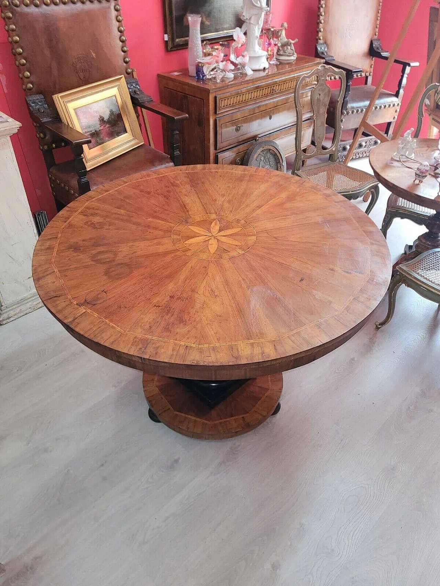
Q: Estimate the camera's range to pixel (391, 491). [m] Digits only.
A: 1.74
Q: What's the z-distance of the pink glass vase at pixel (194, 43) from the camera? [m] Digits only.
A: 2.60
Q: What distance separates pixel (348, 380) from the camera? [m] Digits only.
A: 2.06
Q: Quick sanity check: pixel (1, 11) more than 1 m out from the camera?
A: Yes
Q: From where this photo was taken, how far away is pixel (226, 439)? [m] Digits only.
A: 1.86
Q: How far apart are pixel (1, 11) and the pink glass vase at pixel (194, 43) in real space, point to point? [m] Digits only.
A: 0.89
